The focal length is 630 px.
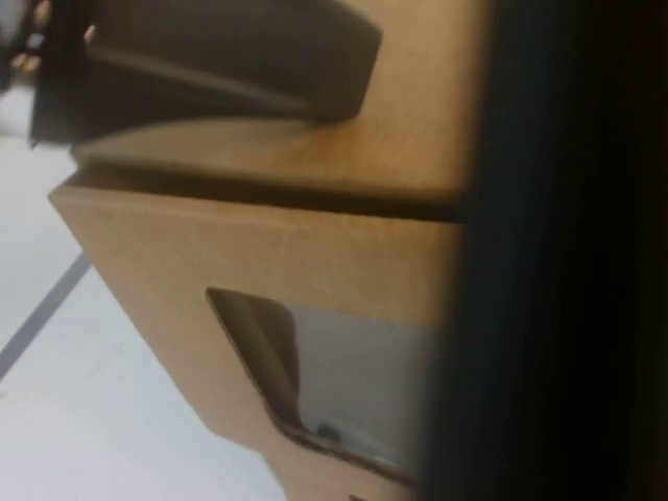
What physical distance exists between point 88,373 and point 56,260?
21.6cm

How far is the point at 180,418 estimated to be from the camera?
0.494 m

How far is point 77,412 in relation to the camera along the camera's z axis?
53.0 centimetres

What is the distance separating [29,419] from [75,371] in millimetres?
54

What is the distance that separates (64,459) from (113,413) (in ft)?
0.159

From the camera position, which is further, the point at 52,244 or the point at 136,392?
the point at 52,244

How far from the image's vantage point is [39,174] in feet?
3.040

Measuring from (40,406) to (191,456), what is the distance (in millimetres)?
171

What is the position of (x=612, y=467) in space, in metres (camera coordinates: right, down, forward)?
(0.032, 0.024, 0.072)

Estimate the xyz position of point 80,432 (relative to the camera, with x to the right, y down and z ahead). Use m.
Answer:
(-0.197, 0.141, 0.512)

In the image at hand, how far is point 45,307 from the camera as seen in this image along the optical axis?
2.170ft

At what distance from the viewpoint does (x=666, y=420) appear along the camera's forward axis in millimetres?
87

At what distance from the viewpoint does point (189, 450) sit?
1.535 feet

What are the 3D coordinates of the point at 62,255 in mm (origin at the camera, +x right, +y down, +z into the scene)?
(-305, -3, 736)

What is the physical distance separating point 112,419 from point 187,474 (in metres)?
0.100

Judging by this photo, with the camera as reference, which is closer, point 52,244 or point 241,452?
point 241,452

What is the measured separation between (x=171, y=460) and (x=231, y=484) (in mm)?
57

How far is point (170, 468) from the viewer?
46.0 centimetres

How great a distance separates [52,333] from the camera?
623 millimetres

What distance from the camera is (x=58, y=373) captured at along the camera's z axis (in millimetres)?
576
